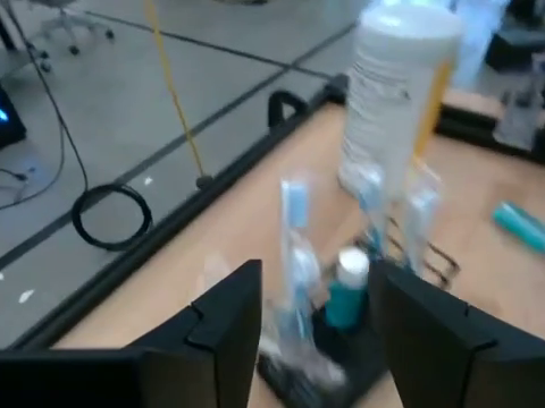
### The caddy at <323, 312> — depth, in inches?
13.6 inches

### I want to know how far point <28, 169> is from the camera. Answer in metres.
1.926 metres

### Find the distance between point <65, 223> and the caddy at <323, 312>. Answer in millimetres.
1608 millimetres

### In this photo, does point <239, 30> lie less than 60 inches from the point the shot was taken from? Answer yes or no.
No

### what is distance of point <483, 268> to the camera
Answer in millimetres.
396 millimetres

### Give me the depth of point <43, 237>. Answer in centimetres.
158.0 centimetres

